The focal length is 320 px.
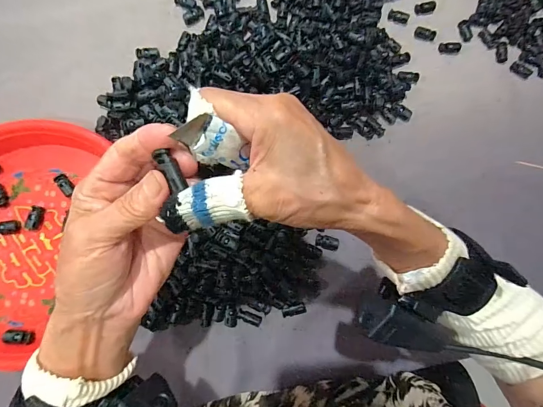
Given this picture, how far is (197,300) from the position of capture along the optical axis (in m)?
0.36

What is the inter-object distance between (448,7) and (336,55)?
19.6cm

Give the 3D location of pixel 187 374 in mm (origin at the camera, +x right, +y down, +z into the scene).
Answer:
(-93, 190, 363)

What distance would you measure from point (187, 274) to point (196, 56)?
0.27 meters

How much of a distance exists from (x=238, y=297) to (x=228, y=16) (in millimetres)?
350

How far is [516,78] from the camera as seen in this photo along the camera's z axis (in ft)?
1.45

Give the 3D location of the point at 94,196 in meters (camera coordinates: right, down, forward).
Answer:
(-0.103, -0.004, 0.190)

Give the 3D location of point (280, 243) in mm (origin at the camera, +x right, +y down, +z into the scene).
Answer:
(10, 45, 366)

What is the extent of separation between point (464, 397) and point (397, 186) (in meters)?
0.29

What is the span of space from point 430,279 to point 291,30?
334mm

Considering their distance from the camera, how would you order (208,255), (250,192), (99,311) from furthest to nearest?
(208,255)
(99,311)
(250,192)

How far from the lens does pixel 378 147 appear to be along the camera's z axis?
418mm

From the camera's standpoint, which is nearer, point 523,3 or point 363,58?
point 363,58

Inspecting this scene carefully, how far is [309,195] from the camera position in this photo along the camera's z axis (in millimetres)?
165

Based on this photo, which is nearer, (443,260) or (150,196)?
(150,196)

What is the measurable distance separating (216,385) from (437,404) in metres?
0.22

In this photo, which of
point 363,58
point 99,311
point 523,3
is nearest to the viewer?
point 99,311

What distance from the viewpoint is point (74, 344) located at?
0.650 feet

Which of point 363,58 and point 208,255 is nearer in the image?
point 208,255

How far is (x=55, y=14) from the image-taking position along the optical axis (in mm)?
419

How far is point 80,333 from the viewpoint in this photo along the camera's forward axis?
19.6 cm

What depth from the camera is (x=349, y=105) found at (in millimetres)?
402

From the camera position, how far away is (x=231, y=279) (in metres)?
0.36
